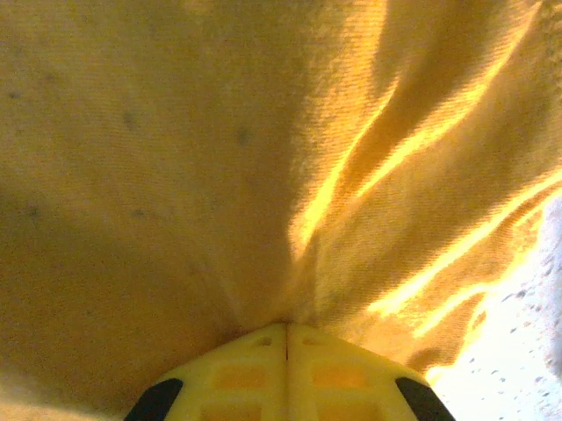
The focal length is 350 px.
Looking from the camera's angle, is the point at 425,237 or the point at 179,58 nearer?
the point at 179,58

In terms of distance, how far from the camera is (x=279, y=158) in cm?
7.1

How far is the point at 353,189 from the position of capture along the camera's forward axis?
8.1 centimetres

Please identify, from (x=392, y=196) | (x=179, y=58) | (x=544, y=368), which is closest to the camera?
(x=179, y=58)

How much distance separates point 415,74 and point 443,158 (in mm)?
22

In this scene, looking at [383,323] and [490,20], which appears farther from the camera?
[383,323]

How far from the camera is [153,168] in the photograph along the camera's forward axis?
0.07 meters

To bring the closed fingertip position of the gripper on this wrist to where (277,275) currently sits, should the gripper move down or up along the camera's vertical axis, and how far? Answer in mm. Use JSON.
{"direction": "up", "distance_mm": 20}

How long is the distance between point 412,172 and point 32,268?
0.286 ft

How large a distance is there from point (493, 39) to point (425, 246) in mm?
48

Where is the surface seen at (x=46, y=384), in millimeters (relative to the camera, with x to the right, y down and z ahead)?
(-56, 40, 80)

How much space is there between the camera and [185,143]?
2.74 inches

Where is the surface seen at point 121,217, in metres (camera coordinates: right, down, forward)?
(-0.034, 0.001, 0.072)

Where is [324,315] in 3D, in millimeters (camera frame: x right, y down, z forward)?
(11, 26, 89)

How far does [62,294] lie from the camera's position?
0.249ft

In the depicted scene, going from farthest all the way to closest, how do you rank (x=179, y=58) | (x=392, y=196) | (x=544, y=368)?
(x=544, y=368)
(x=392, y=196)
(x=179, y=58)

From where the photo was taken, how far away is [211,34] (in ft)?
0.20

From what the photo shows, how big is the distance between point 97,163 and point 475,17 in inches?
3.10

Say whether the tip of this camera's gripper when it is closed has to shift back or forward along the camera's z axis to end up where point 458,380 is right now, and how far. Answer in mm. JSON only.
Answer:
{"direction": "forward", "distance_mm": 22}

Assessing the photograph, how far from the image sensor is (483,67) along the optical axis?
0.07 meters

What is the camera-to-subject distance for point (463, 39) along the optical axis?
6.9cm

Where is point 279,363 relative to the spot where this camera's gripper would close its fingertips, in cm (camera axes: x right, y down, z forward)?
(-0.2, -0.5, -2.5)

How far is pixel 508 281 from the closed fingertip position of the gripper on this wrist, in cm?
6.7

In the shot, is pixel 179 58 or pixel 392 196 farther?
pixel 392 196

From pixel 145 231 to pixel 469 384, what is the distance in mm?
117

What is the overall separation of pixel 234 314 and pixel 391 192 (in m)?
0.05

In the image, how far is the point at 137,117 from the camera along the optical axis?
0.214 feet
